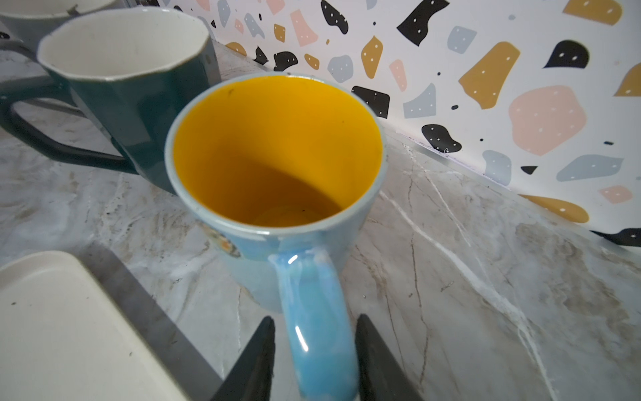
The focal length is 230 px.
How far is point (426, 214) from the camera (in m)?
0.21
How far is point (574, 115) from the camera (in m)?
0.20
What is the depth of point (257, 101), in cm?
11.3
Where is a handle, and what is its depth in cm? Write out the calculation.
Pixel: (315, 312)
Endpoints: (287, 332), (349, 318)
Apparent size = sqrt((349 - 287)^2 + (332 - 318)^2) = 64 px
True size ≈ 1.9 cm
Depth = focal length * true size / apparent size = 230 * 1.9 / 64 = 6.8 cm
